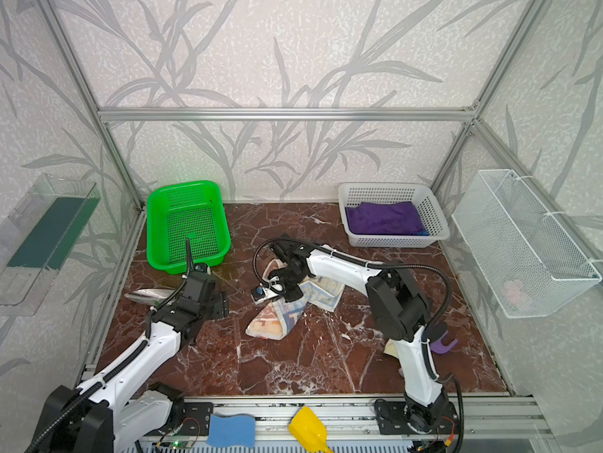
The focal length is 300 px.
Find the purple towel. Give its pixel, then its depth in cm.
(399, 217), 115.2 cm
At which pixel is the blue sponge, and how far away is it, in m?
(225, 429), 0.713 m
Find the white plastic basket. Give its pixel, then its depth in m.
(420, 194), 1.171 m
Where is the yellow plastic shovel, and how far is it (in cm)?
(307, 428), 72.9 cm
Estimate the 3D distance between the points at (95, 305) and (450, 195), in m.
1.317
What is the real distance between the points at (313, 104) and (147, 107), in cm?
52.6
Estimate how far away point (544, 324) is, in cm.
74.8
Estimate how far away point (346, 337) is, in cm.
89.0
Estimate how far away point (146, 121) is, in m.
1.010
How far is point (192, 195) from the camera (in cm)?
121.0
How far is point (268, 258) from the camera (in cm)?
106.8
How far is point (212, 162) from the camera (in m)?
1.139
